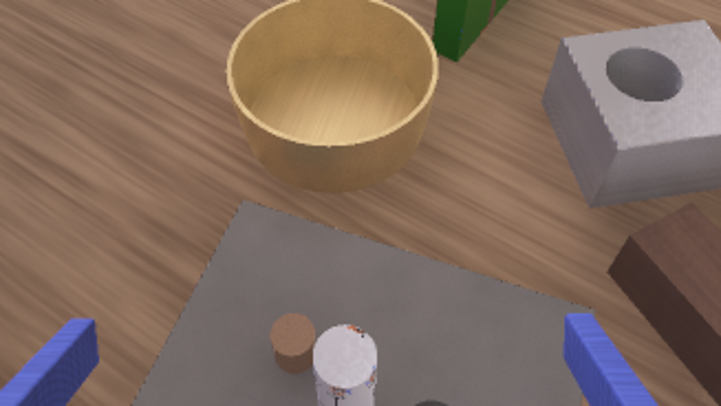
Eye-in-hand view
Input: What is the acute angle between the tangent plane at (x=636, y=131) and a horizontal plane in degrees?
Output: 0°
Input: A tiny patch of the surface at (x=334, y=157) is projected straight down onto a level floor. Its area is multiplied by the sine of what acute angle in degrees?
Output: 3°
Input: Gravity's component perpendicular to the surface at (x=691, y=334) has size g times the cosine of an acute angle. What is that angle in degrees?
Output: 90°
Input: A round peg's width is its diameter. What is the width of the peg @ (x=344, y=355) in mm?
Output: 17 mm
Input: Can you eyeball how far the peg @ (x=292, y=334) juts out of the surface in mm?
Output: 16 mm
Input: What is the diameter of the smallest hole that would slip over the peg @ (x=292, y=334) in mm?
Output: 15 mm
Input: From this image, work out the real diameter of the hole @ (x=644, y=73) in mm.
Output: 29 mm
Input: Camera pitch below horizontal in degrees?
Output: 57°
